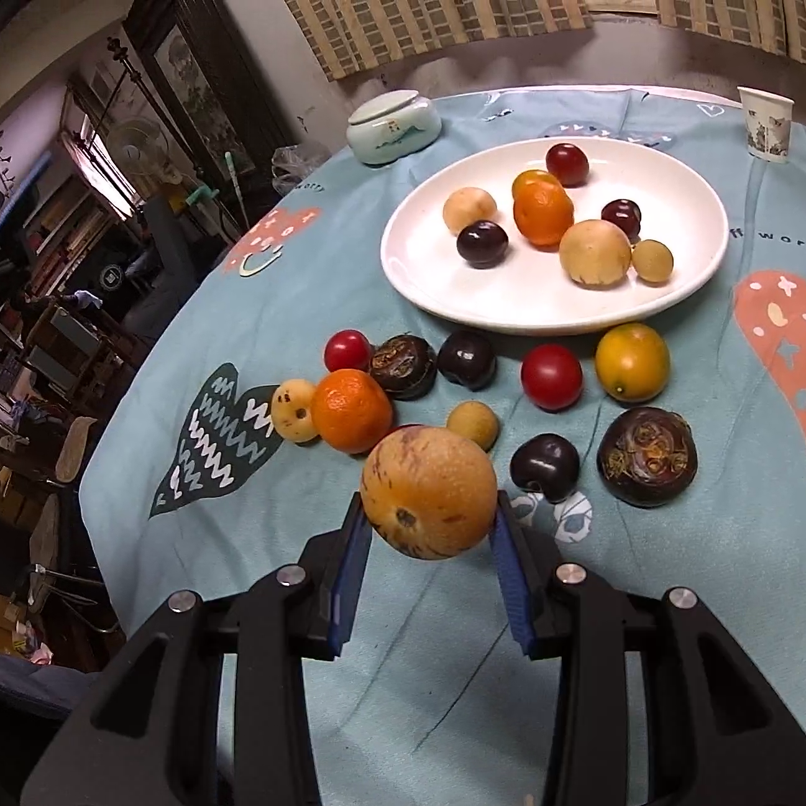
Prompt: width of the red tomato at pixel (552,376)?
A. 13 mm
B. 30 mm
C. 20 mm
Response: B

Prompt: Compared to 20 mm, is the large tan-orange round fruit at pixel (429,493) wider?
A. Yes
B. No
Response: A

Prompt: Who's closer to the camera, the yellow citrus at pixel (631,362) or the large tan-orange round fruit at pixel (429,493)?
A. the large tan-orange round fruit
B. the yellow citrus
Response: A

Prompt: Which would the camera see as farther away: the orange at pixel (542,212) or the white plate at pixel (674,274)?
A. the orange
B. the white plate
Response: A

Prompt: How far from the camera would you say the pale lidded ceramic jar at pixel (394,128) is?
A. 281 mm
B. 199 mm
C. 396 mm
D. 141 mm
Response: C

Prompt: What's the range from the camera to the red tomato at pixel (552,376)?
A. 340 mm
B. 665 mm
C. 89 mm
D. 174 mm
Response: D

